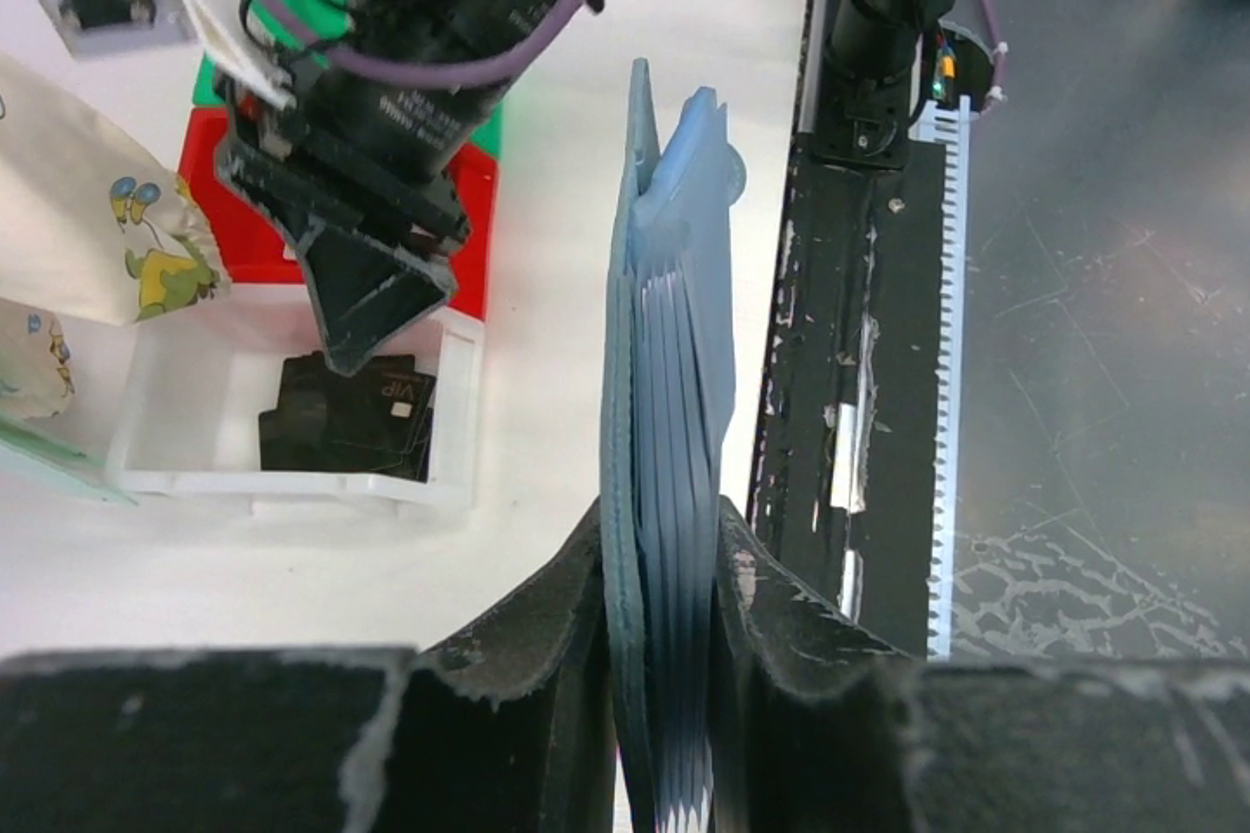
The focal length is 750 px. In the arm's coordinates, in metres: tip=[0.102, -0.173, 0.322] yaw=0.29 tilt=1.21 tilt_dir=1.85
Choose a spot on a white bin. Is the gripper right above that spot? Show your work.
White bin: at (216, 347)
Going straight down, the gripper lands at: (664, 512)
Gap right in the image ≈ -0.282 m
Gap up in the image ≈ 0.167 m
Image right, in the arm's axes = (cos(yaw), sin(yaw)) = (cos(0.29), sin(0.29)) = (0.958, 0.286)
Image up, in the arm's axes = (-sin(yaw), cos(yaw)) = (-0.286, 0.958)
Move = gap right × image right + gap up × image up = -0.282 × (0.958, 0.286) + 0.167 × (-0.286, 0.958) = (-0.318, 0.079) m
Target = tip + move = (0.102, -0.173) + (-0.318, 0.079) = (-0.216, -0.094) m
Length of the move = √((-0.318)² + 0.079²) = 0.328 m
Lined up (within 0.02 m)? 0.328 ≥ 0.02, so no
